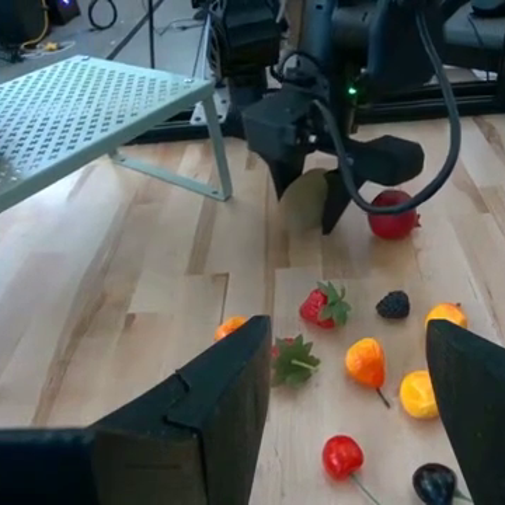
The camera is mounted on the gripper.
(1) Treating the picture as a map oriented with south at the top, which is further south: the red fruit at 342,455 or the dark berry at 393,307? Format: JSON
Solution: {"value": "the dark berry"}
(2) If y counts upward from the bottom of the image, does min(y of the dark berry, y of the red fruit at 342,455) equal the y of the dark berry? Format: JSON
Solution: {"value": "no"}
